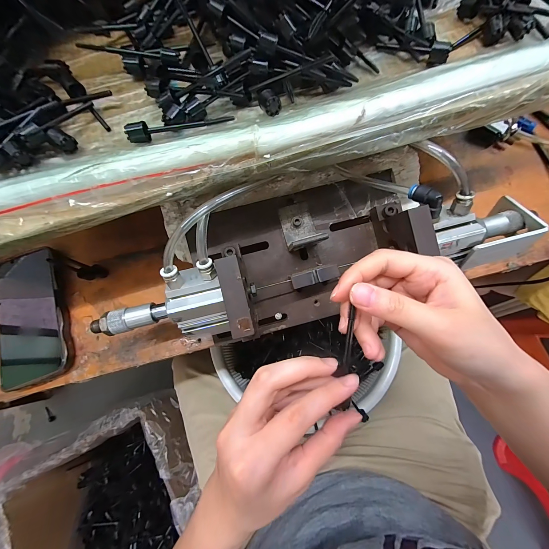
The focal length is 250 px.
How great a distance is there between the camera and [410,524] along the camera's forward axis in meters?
0.277

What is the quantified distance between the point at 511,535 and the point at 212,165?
1.939 ft

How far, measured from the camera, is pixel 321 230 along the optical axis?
28.5cm

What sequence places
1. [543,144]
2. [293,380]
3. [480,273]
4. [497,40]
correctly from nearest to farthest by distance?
[293,380] < [497,40] < [480,273] < [543,144]

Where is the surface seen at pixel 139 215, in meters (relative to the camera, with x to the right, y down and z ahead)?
(-0.185, -0.080, 0.340)

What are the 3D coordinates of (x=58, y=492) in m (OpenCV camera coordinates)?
(-0.489, 0.495, 0.564)

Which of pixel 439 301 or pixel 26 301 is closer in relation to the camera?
pixel 439 301

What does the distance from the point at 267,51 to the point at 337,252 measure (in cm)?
19.2

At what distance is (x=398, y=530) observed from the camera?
272mm

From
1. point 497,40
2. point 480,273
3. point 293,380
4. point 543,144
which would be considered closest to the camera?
point 293,380

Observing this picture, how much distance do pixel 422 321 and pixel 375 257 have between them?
0.159 ft

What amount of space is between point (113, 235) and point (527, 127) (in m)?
0.601

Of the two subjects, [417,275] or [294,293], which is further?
[294,293]

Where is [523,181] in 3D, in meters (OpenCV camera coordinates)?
(0.347, -0.130, 0.347)

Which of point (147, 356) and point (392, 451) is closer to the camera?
point (147, 356)

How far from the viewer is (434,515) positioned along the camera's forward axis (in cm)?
29.6

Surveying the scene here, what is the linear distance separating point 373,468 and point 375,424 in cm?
6.3

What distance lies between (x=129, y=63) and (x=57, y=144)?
99mm

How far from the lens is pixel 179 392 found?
0.466m

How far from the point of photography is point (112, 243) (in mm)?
350

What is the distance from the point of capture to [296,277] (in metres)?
0.254

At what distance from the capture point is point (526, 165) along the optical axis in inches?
13.91

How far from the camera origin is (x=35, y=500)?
0.526 m
